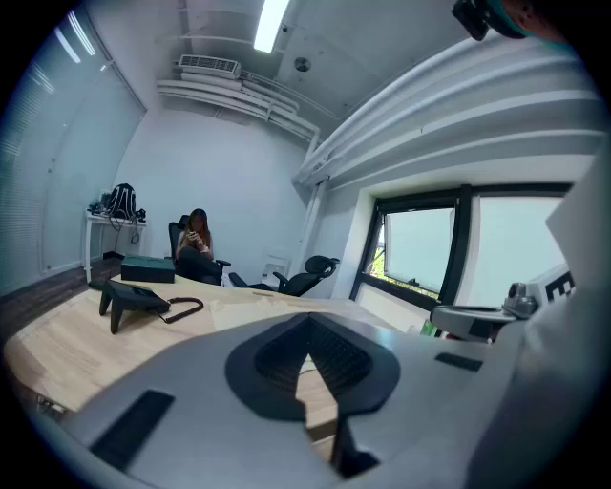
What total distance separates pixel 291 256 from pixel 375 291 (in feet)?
4.333

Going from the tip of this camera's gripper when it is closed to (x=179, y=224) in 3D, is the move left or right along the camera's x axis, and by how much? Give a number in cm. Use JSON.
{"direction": "left", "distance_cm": 138.8}

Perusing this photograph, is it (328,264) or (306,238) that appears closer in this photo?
(328,264)

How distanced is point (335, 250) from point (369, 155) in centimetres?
100.2

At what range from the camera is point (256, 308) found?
0.572 metres

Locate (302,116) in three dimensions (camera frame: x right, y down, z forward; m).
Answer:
(-0.047, -1.899, 1.745)

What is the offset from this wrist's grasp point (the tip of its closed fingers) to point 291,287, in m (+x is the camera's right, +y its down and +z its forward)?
(-0.093, 0.226, 0.763)

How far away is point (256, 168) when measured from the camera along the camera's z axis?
1.905 metres

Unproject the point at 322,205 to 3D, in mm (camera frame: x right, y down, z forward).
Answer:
(239, -519, 1987)

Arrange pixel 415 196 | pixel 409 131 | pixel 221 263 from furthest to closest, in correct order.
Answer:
pixel 221 263
pixel 415 196
pixel 409 131

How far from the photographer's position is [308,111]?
1.726 m

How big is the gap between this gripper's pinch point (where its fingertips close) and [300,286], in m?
0.948

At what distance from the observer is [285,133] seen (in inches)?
79.56

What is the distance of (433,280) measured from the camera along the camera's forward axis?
1025mm

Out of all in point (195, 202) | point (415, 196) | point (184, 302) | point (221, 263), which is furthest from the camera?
point (195, 202)

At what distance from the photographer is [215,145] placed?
1623 millimetres

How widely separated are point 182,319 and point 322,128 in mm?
2623

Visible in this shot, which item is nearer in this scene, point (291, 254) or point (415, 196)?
point (415, 196)

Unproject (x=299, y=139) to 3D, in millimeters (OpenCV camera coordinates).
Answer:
(-101, -1725, 2115)

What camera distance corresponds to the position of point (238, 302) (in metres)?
0.573

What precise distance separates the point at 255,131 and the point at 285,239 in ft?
5.817

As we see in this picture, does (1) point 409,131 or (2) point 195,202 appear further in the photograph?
(2) point 195,202

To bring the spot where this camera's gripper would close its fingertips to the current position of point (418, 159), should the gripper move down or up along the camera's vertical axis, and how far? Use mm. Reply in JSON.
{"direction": "up", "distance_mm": 686}

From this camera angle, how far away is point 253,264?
6.506 ft

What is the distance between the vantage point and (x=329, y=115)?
1.666 meters

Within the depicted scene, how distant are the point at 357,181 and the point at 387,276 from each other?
111.3cm

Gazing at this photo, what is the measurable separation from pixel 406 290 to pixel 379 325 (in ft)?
1.693
